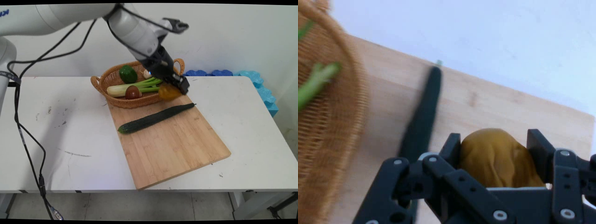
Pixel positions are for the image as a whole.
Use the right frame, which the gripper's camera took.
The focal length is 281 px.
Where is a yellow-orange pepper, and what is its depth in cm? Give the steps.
Pixel: (498, 158)
Opposite edges: (460, 158), (532, 158)
Span in pixels = 532 − 460 = 72 px
Physical span ≈ 4.4 cm
Distance = focal length × physical span / span in pixels = 281 × 4.4 / 72 = 17.2 cm
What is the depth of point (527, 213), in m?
0.10
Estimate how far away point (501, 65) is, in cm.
41.8
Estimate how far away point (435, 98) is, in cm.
35.4
